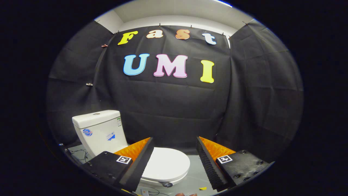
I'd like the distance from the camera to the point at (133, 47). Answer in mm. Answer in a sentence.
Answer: The depth of the point at (133, 47) is 860 millimeters.
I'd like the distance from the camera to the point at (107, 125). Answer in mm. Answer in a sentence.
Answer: The depth of the point at (107, 125) is 395 millimeters.
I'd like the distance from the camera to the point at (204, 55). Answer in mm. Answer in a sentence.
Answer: The depth of the point at (204, 55) is 911 millimeters.
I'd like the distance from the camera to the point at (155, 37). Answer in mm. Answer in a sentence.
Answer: The depth of the point at (155, 37) is 874 millimeters.
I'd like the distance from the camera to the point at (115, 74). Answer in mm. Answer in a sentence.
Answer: The depth of the point at (115, 74) is 857 millimeters.
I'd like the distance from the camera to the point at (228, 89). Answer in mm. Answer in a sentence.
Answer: The depth of the point at (228, 89) is 934 millimeters.
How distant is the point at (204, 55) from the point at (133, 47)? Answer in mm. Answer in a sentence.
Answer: The segment joining the point at (133, 47) and the point at (204, 55) has a length of 937 millimeters.
